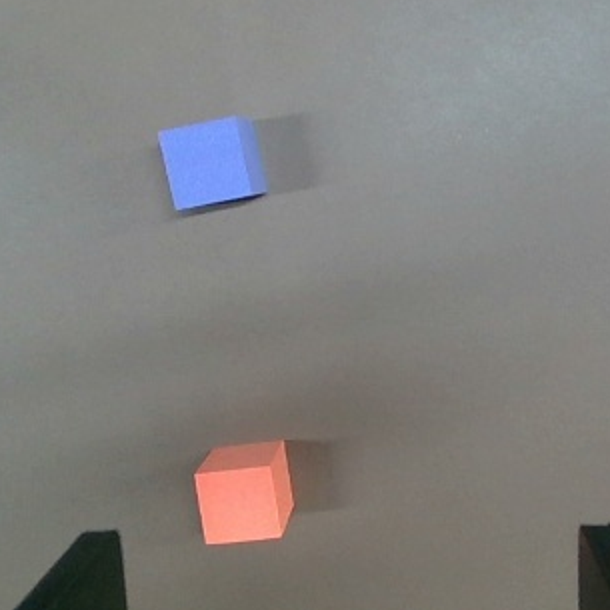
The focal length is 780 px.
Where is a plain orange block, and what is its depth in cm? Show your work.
Position in the image: (241, 481)
Opposite edges: (239, 447), (249, 540)
Apparent size = sqrt((249 - 239)**2 + (540 - 447)**2) = 94 px
Physical size ~ 7.5 cm
Distance = focal length * physical size / apparent size = 780 * 7.5 / 94 = 62.2 cm
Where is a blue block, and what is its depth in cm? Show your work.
Position in the image: (213, 157)
Opposite edges: (204, 123), (221, 203)
Apparent size = sqrt((221 - 204)**2 + (203 - 123)**2) = 82 px
Physical size ~ 6.1 cm
Distance = focal length * physical size / apparent size = 780 * 6.1 / 82 = 58.0 cm
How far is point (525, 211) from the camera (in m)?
0.635
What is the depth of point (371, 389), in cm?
65.9
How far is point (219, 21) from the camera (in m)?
0.620
